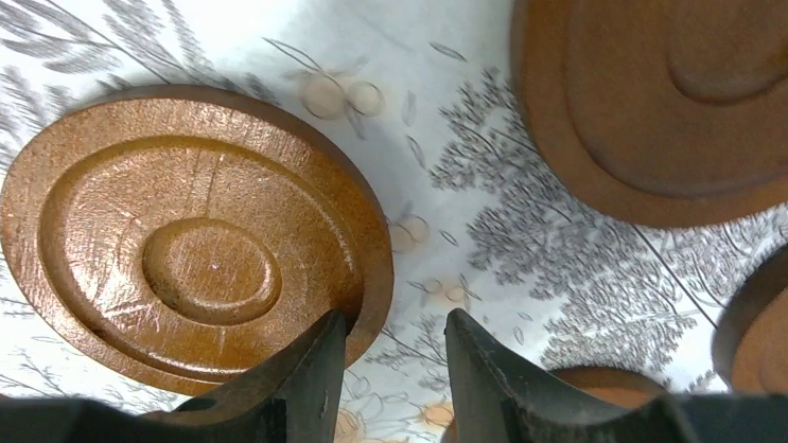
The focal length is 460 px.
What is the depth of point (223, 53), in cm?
10.9
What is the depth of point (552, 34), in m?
0.102
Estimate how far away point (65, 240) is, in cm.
12.6
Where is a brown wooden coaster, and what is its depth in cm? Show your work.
Location: (195, 230)
Edges: (11, 271), (376, 200)
Apparent size = sqrt((376 - 11)**2 + (271 - 200)**2) = 372 px
True size ~ 10.6 cm
Depth = focal length * true size / apparent size = 460 * 10.6 / 372 = 13.1 cm
